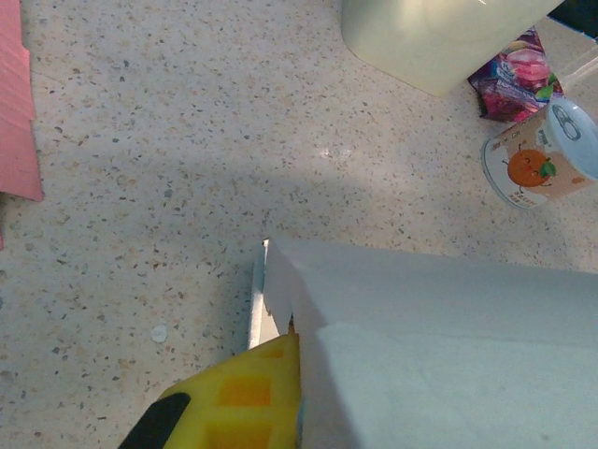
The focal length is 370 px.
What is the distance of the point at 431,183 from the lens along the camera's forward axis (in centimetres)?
28.5

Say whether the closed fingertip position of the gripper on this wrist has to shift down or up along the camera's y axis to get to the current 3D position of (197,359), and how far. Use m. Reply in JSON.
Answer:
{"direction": "down", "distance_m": 0.029}

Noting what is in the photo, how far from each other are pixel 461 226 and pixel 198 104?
211 millimetres

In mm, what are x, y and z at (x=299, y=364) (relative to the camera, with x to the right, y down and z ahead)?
(0, 28, 72)

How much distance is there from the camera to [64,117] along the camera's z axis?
18.3cm

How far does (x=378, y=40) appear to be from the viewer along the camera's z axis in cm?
28.6

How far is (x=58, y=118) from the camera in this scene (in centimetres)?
18.2

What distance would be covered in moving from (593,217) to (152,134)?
0.430 meters

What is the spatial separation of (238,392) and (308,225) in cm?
15.8

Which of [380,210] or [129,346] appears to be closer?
[129,346]

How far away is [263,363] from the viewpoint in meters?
0.075

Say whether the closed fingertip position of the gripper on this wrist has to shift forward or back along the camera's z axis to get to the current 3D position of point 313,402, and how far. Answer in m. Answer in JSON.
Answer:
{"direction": "back", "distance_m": 0.034}

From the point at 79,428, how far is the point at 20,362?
0.035 meters

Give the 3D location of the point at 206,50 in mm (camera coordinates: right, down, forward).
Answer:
(-61, -114, 238)

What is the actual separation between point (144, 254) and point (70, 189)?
47 mm

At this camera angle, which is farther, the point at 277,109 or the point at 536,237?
the point at 536,237

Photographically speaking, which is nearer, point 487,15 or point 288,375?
point 288,375

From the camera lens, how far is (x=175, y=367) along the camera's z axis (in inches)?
6.47

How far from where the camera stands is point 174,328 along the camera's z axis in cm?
17.0

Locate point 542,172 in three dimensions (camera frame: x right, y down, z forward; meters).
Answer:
(0.192, -0.041, 0.284)

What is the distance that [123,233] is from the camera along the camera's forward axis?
17.6 cm

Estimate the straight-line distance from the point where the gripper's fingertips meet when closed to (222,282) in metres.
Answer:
0.103

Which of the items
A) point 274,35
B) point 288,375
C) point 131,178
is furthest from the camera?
point 274,35

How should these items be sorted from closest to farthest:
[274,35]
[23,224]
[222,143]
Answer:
1. [23,224]
2. [222,143]
3. [274,35]

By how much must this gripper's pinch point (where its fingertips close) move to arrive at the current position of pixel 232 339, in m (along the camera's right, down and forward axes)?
(-0.034, 0.023, 0.087)

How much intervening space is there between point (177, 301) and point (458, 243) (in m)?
0.206

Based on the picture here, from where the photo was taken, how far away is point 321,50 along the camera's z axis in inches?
11.28
